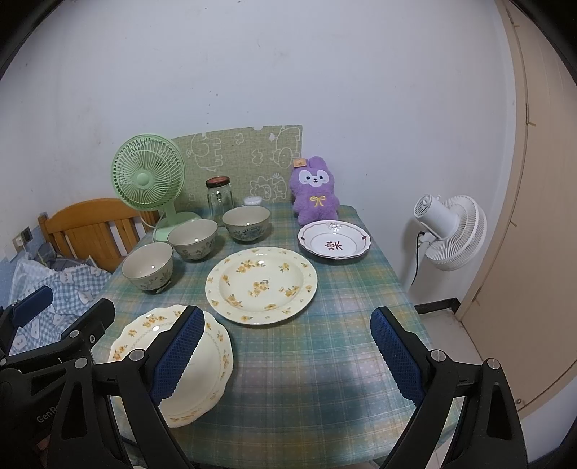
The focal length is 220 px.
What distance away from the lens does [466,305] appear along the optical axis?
999 millimetres

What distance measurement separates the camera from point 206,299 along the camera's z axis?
15.71 inches

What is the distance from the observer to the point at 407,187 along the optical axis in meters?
0.73

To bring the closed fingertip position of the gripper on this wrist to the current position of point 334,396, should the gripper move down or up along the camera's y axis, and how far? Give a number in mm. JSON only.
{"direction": "down", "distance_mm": 159}

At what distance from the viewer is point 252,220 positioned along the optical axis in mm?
594

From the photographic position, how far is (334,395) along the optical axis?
24.1 cm

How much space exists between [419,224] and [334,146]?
0.49m

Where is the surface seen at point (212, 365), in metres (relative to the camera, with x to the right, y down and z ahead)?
(-0.105, 0.166, 0.270)

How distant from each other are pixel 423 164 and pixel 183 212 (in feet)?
2.93

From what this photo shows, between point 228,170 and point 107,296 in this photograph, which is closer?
point 107,296

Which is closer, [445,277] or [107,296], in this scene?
[107,296]

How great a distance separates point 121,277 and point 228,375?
0.42m

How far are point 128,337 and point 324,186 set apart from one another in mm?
601

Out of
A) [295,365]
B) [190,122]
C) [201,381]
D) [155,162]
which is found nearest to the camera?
[201,381]

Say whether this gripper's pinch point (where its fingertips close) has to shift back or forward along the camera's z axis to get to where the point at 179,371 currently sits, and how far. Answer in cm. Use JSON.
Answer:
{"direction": "back", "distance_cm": 5.0}

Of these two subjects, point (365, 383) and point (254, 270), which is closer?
point (365, 383)

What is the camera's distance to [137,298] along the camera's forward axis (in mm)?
395

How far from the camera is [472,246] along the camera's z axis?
510 mm

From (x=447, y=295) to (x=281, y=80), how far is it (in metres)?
1.41

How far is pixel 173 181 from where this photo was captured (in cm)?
49.4

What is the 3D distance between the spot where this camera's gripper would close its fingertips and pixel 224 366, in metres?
0.19

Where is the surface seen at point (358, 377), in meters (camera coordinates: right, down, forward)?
(0.100, 0.181, 0.259)

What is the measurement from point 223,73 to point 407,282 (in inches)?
38.81

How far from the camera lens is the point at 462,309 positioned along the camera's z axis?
1.03 meters

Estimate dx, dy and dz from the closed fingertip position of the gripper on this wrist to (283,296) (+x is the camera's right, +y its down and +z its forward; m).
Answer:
(-0.008, 0.052, 0.264)

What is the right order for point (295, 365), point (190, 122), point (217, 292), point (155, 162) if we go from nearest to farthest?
point (295, 365) < point (217, 292) < point (155, 162) < point (190, 122)

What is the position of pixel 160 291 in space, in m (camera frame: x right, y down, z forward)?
(-0.271, 0.095, 0.416)
